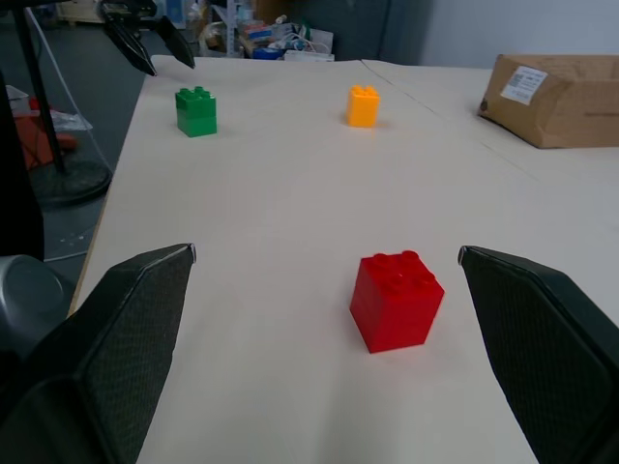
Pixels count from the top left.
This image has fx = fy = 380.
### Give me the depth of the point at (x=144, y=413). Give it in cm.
6.9 centimetres.

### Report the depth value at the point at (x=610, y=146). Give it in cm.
50.2 centimetres.

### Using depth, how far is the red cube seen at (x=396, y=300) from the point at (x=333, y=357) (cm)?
4.2 centimetres.

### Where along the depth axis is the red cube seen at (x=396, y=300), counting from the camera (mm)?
170 millimetres.

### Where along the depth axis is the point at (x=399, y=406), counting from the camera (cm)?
16.4 centimetres.

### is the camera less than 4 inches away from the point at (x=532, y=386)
Yes.

